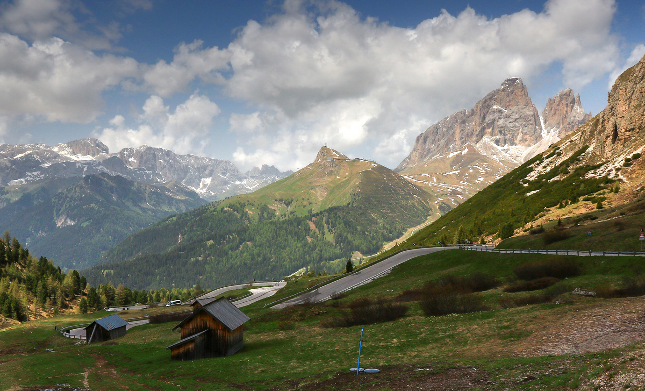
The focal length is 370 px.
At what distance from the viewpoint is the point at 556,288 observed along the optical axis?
1595 inches

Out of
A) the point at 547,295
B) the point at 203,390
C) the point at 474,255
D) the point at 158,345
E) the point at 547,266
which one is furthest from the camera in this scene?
the point at 474,255

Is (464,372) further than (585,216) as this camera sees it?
No

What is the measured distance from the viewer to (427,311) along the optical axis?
45071mm

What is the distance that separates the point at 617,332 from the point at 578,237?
140 feet

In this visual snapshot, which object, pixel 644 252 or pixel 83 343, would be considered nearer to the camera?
pixel 644 252

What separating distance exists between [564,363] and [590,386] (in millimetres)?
6287

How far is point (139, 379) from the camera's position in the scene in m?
40.5

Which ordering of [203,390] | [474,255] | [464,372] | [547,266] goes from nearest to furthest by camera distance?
[464,372] → [203,390] → [547,266] → [474,255]

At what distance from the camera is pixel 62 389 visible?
128 feet

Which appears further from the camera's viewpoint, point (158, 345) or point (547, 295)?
point (158, 345)

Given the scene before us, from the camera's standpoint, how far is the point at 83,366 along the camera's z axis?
51769mm

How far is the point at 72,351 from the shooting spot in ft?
210

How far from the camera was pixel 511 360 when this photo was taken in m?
22.7

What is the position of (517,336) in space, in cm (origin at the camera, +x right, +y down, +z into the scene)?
(1548, 1118, 2811)

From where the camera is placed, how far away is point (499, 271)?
57.5 m

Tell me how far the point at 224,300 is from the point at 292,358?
19766 millimetres

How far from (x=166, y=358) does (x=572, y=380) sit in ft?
157

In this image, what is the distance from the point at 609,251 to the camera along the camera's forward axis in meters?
48.7

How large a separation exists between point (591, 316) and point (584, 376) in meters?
15.3

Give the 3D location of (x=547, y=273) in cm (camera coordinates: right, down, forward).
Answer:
(2986, 1036, 4717)

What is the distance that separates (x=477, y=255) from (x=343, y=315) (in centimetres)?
3143

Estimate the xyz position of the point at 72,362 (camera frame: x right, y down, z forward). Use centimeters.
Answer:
(-3462, 2347, 5293)
